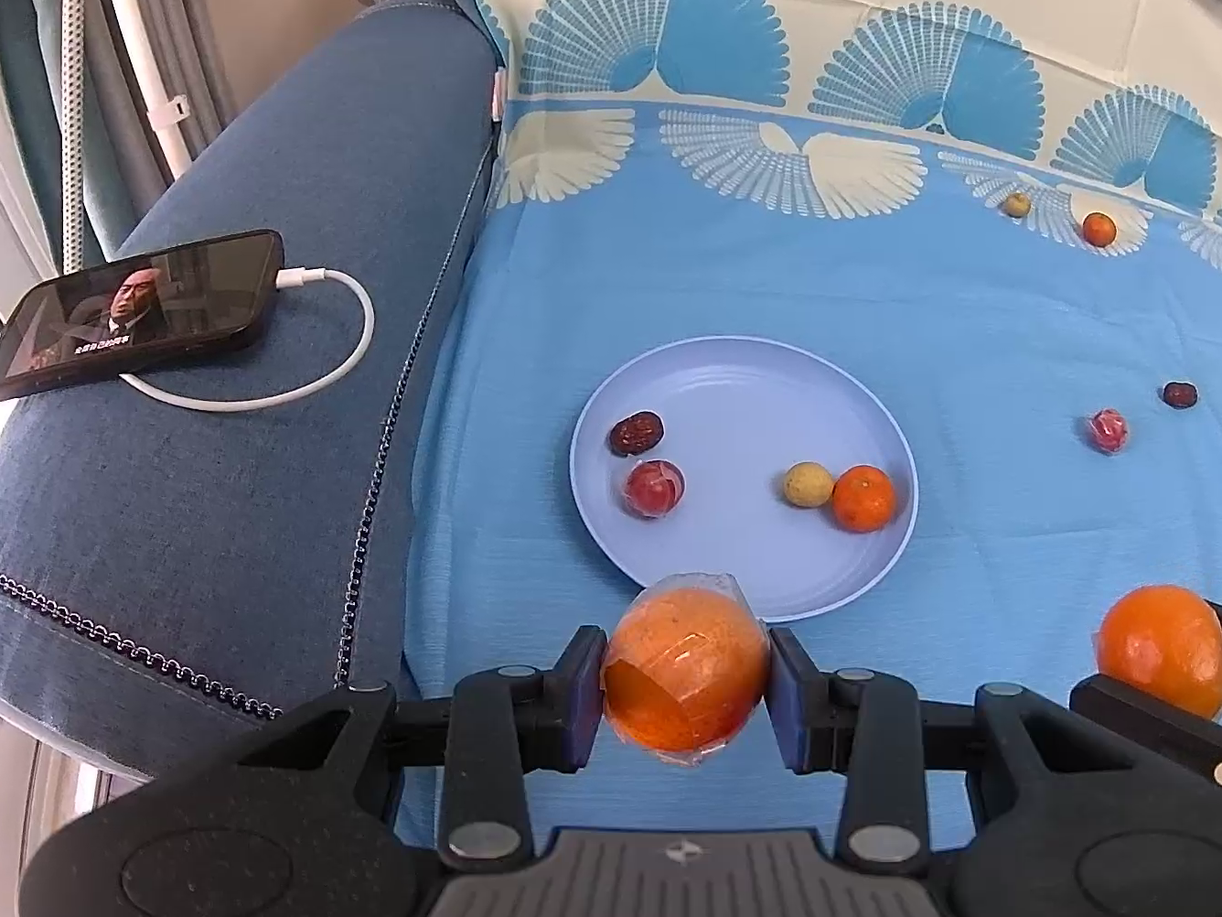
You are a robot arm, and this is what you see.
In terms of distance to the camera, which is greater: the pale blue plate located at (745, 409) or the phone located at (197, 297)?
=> That's the pale blue plate.
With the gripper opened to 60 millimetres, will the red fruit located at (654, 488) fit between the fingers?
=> Yep.
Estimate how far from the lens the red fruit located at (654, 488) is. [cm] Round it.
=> 37 centimetres.
